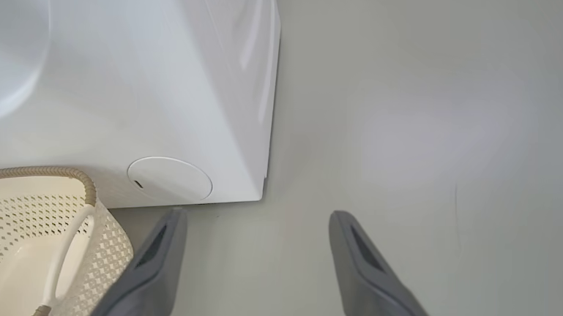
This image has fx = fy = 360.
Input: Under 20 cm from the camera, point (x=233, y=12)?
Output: No.
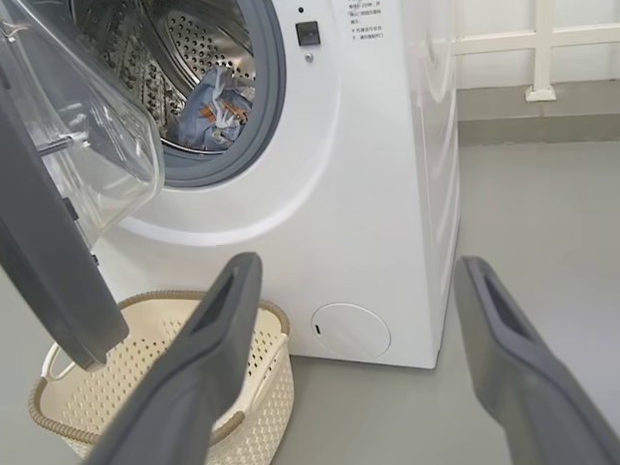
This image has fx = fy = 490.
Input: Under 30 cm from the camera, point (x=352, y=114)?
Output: No.
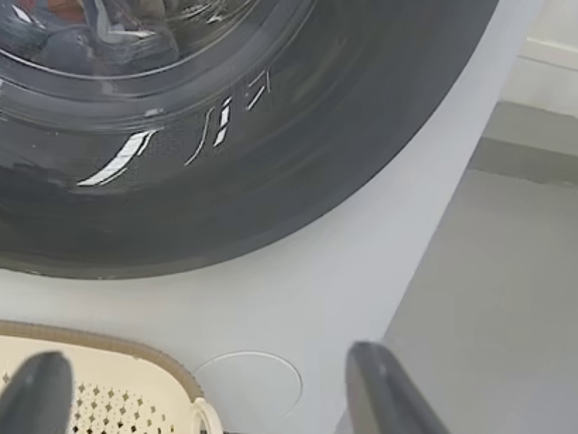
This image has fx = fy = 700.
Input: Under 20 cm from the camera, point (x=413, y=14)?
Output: No.
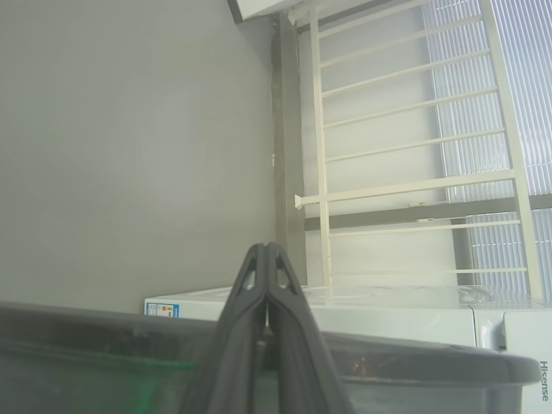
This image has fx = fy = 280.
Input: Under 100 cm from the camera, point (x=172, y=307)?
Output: Yes.
